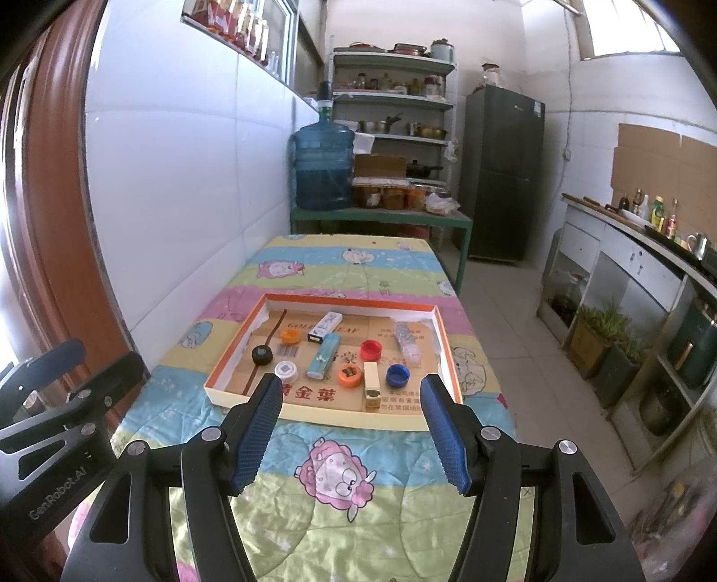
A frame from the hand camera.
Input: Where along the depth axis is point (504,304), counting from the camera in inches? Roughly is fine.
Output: 61 inches
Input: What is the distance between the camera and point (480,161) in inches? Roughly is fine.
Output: 67 inches
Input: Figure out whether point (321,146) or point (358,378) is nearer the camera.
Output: point (358,378)
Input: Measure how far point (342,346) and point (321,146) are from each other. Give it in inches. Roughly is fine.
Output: 38 inches
